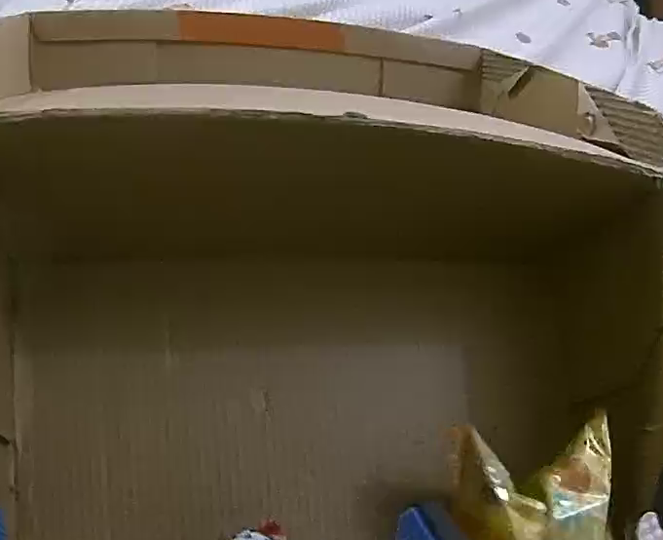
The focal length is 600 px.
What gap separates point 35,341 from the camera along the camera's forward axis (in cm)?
22.3

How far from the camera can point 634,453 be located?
0.810 feet

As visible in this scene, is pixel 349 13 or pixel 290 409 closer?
pixel 290 409

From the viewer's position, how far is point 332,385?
25.6 centimetres

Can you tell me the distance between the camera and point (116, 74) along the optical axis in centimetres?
31.1

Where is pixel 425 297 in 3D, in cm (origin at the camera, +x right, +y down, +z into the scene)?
(4.6, 1.3, 28.8)

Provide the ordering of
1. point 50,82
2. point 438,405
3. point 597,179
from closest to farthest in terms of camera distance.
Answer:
point 597,179 → point 438,405 → point 50,82

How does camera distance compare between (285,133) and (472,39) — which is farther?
(472,39)

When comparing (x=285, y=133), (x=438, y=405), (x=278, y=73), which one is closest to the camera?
(x=285, y=133)

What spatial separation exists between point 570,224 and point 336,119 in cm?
14.2

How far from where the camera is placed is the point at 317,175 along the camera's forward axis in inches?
8.26

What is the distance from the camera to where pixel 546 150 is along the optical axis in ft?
0.69

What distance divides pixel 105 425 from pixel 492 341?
18.6 cm

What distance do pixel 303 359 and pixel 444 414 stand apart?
0.07 metres

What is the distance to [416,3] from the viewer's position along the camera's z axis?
62.7 cm

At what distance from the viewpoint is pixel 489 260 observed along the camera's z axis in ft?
1.00

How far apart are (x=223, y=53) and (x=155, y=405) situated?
0.21 m

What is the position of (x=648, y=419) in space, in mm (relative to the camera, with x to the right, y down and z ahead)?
(148, 61, 241)

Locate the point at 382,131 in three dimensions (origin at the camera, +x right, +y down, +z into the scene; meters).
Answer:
(0.017, -0.044, 0.189)

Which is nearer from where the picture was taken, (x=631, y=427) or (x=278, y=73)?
(x=631, y=427)

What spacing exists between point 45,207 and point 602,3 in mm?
914

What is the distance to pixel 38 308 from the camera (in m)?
0.23

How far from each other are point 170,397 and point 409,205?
12.4 centimetres
